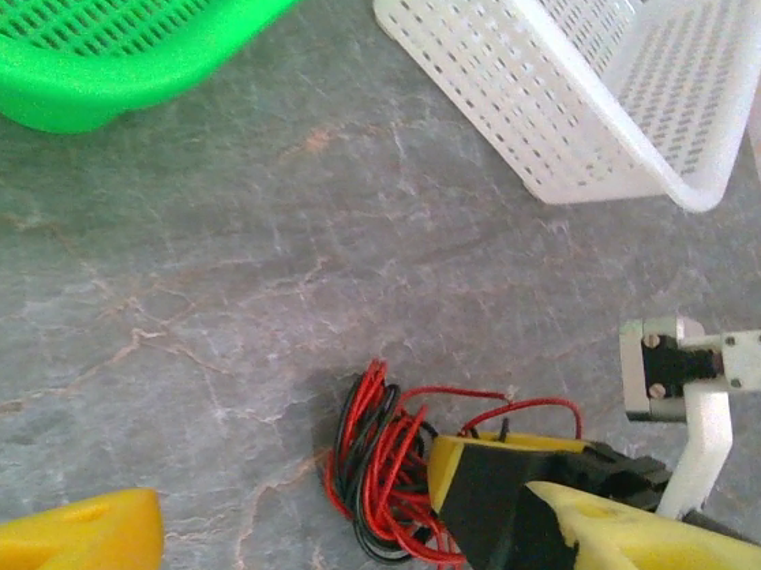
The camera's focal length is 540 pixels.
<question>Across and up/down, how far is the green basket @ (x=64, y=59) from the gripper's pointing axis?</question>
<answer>It's 0.081 m left and 0.071 m up in the gripper's frame.</answer>
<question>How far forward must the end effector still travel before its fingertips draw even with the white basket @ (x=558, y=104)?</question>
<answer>About 0.253 m along the axis.</answer>
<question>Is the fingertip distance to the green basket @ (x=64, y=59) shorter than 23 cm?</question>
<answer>yes</answer>
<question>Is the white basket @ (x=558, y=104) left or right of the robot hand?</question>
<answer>Should be right.</answer>
